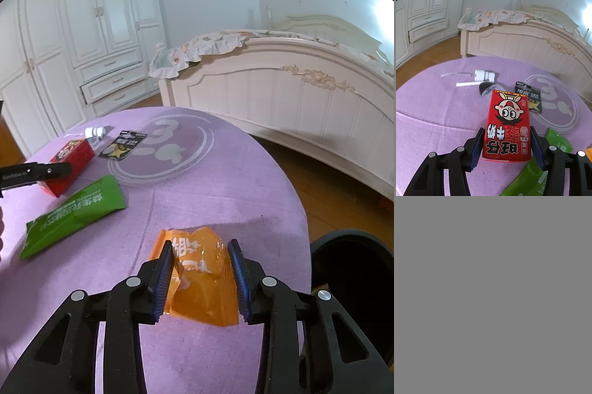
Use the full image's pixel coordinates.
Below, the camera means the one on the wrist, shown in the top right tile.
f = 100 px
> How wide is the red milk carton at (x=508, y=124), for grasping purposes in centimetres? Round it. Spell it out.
Five centimetres.
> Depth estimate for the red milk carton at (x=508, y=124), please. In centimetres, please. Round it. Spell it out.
Eleven centimetres.
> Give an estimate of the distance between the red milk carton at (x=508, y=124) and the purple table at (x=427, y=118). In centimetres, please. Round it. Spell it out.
Thirteen centimetres.
